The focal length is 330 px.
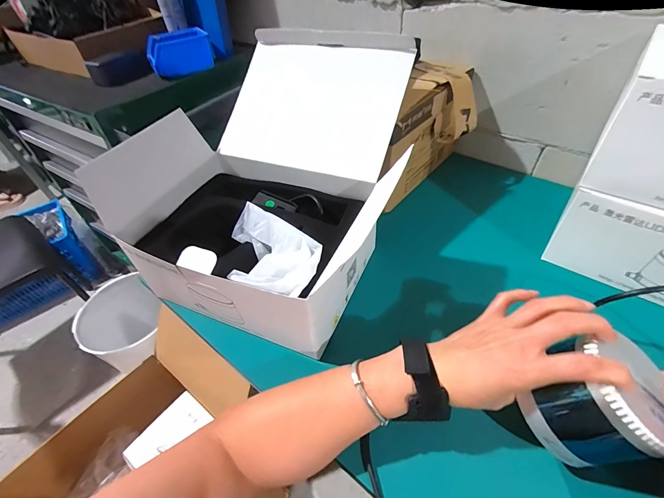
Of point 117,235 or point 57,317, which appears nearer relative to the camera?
point 117,235

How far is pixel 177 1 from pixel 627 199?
0.950 meters

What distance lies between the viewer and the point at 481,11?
0.533 meters

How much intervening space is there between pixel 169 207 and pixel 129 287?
0.825 metres

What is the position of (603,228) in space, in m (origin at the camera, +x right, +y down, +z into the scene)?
(0.335, -0.026, 0.411)

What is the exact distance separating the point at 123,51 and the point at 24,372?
48.92 inches

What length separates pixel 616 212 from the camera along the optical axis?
39.2 cm

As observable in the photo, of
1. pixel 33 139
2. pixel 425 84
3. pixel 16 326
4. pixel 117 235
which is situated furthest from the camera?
pixel 16 326

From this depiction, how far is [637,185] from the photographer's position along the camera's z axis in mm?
367

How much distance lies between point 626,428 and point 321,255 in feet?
0.970

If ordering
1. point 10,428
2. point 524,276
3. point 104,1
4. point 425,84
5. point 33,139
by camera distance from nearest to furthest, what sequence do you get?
point 524,276, point 425,84, point 104,1, point 33,139, point 10,428

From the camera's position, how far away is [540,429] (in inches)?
11.51

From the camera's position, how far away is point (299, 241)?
15.88 inches

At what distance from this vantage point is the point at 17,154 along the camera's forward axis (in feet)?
6.690

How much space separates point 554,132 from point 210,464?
691 mm

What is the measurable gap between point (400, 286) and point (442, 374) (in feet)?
0.628

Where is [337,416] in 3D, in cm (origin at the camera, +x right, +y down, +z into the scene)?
(0.5, 15.4, 30.5)

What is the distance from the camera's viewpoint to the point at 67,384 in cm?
120.0

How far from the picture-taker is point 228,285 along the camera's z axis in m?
0.359

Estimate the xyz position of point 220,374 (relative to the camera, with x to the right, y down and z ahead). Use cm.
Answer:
(-34.2, 38.6, 101.8)

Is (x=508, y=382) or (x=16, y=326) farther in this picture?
(x=16, y=326)

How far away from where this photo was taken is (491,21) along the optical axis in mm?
531
